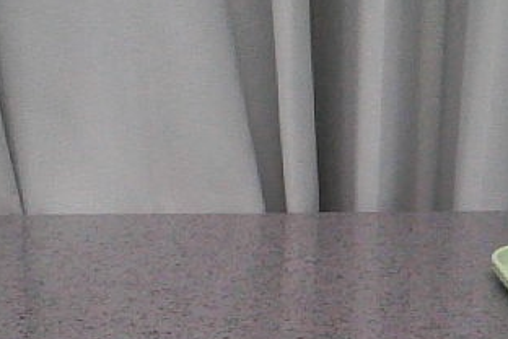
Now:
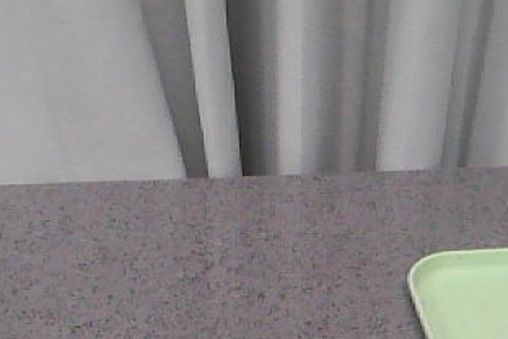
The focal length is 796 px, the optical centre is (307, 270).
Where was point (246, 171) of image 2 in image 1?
[325, 209]
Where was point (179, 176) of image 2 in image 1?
[260, 211]
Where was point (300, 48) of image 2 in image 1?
[380, 83]
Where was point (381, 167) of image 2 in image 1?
[459, 207]
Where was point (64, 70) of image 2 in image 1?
[160, 100]
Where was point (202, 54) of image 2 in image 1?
[288, 85]
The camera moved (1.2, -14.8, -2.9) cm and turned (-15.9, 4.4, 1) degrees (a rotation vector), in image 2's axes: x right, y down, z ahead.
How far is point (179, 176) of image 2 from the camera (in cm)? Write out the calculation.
Same point in image 1: (260, 211)
Lens distortion: small
With the camera's turn undone = (260, 211) rotated by (15.9, -4.4, -1) degrees = (190, -22)
Parallax in y = -22 - 176 = -198 px
Pixels from centre = -22 - 270 = -292 px
Depth = (focal length × move down - pixels from centre × move ahead) / parallax = (796 × (-14.8) - (-292) × (-2.9)) / (-198) = (-11780.8 - 846.8) / (-198) = -12627.6 / (-198) = 63.8 cm
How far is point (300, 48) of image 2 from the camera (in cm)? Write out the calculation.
Same point in image 1: (380, 83)
Lens distortion: small
With the camera's turn undone = (380, 83) rotated by (15.9, -4.4, -1) degrees = (317, -173)
Parallax in y = -173 - 48 = -221 px
Pixels from centre = -173 - 270 = -443 px
Depth = (focal length × move down - pixels from centre × move ahead) / parallax = (796 × (-14.8) - (-443) × (-2.9)) / (-221) = (-11780.8 - 1284.7) / (-221) = -13065.5 / (-221) = 59.1 cm
